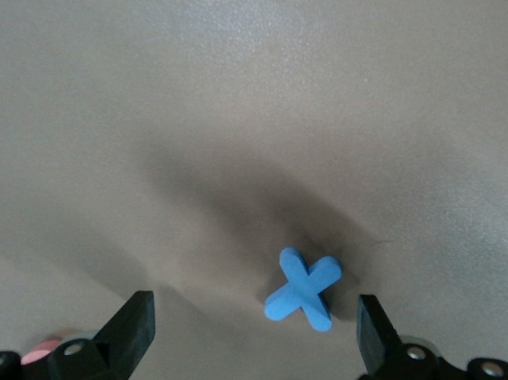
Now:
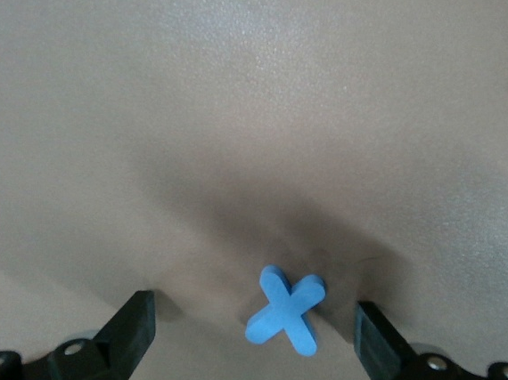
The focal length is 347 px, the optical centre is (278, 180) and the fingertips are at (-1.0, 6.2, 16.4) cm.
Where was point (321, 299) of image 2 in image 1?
[338, 279]
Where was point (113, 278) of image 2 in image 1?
[118, 265]
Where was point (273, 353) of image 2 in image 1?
[290, 329]
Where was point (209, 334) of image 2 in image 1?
[229, 312]
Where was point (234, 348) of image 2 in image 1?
[253, 325]
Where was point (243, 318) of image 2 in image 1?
[262, 296]
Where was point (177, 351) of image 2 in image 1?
[197, 329]
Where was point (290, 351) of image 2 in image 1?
[306, 327]
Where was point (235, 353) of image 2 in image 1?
[254, 330]
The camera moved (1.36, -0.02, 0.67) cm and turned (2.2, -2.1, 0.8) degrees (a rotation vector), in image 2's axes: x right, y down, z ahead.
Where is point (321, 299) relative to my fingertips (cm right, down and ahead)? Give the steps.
Match in image 1: (338, 279)
Lens distortion: small
Without the rotation = (338, 279) rotated by (-2.2, 2.1, -0.8) degrees = (353, 293)
Disparity in x = 353 − 321 = 32 px
Pixels from centre = 353 − 278 = 75 px
Depth = (focal length × move right − pixels from centre × move ahead) ÷ disparity = (347 × 1.36 − 75 × 0.67) ÷ 32 = (471.92 − 50.25) ÷ 32 = 421.67 ÷ 32 = 13.2 cm
Right of the camera = (x − centre x) × depth ÷ focal length = (321 − 278) × 13.2 ÷ 347 = 1.6 cm
Down from the camera = (y − centre y) × depth ÷ focal length = (299 − 180) × 13.2 ÷ 347 = 4.5 cm
Offset = (right, down, depth) − fingertips = (1.6, 4.5, 13.2) − (-1.0, 6.2, 16.4) = (2.6, -1.7, -3.2) cm
Would the fingertips close on that exact spot? no
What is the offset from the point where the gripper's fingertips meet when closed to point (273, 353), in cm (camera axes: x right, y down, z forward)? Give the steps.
Match in image 1: (290, 329)
Lens distortion: small
Without the rotation = (290, 329) rotated by (-2.2, 2.1, -0.8) degrees = (305, 345)
Disparity in x = 305 − 273 = 32 px
Pixels from centre = 305 − 278 = 27 px
Depth = (focal length × move right − pixels from centre × move ahead) ÷ disparity = (347 × 1.36 − 27 × 0.67) ÷ 32 = (471.92 − 18.09) ÷ 32 = 453.83 ÷ 32 = 14.2 cm
Right of the camera = (x − centre x) × depth ÷ focal length = (273 − 278) × 14.2 ÷ 347 = -0.2 cm
Down from the camera = (y − centre y) × depth ÷ focal length = (353 − 180) × 14.2 ÷ 347 = 7.1 cm
Offset = (right, down, depth) − fingertips = (-0.2, 7.1, 14.2) − (-1.0, 6.2, 16.4) = (0.8, 0.9, -2.2) cm
Would the fingertips close on that exact spot? yes
